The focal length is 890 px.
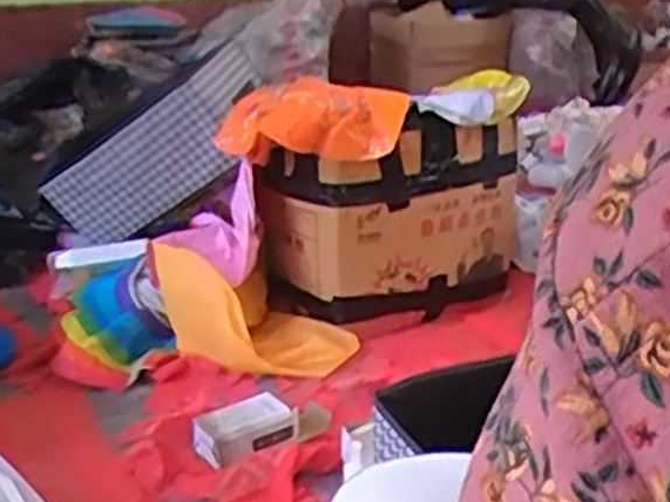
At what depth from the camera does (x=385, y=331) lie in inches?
62.23

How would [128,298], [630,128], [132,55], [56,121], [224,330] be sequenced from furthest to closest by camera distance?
[132,55], [56,121], [128,298], [224,330], [630,128]

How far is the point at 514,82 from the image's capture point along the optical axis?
171.3 cm

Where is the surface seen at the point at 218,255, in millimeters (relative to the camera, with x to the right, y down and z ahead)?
(-209, 7, 1599)

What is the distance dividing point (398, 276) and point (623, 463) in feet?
4.650

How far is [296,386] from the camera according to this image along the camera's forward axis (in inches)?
55.79

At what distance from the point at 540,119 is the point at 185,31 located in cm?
111.1

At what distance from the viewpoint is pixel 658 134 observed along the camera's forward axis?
196 millimetres

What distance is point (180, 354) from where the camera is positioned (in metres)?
1.460

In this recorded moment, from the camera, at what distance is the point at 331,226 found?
1527 mm

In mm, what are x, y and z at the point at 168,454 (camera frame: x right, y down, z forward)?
(-227, 278, 1215)

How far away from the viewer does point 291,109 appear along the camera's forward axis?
1494 millimetres

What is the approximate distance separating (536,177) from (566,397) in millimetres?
2362

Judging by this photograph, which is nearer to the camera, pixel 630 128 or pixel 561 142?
pixel 630 128

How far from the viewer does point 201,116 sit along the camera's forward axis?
1.782 m

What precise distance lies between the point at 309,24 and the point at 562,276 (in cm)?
256.7

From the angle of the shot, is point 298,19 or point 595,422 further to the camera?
point 298,19

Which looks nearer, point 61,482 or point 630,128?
point 630,128

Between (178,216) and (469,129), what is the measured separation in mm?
633

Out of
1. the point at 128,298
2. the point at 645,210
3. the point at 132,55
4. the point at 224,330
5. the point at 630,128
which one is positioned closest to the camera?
the point at 645,210

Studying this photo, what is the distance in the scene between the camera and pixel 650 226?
0.593 feet

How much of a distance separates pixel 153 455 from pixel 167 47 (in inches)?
63.51

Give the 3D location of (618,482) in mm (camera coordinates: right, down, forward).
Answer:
(61, 50, 188)
